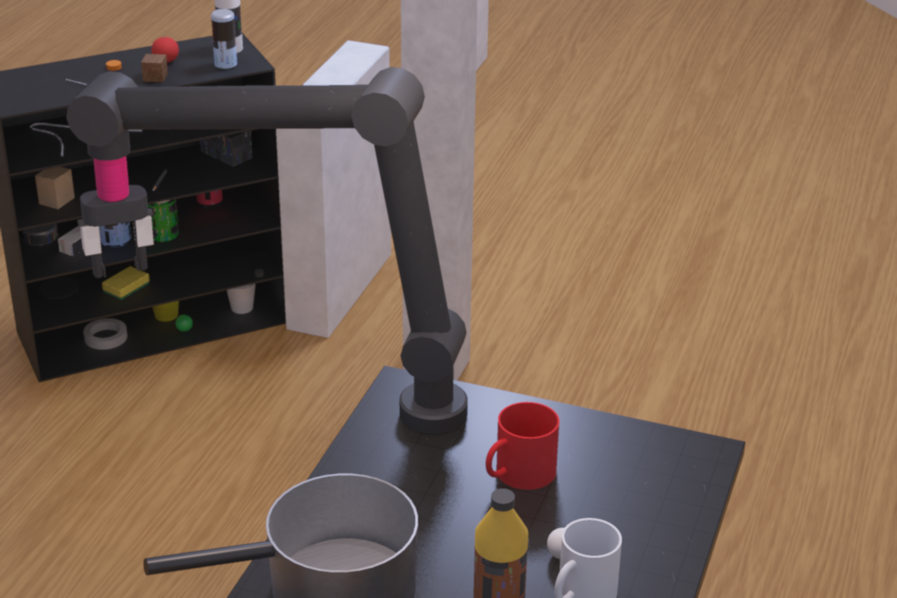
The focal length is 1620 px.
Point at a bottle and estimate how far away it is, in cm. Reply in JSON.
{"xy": [500, 550], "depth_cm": 205.7}
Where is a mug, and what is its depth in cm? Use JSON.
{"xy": [589, 560], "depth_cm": 211.7}
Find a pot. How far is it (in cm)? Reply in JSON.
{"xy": [327, 540], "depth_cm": 227.4}
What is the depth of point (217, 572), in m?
3.422
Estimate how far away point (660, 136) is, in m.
5.176
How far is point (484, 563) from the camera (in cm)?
207.9
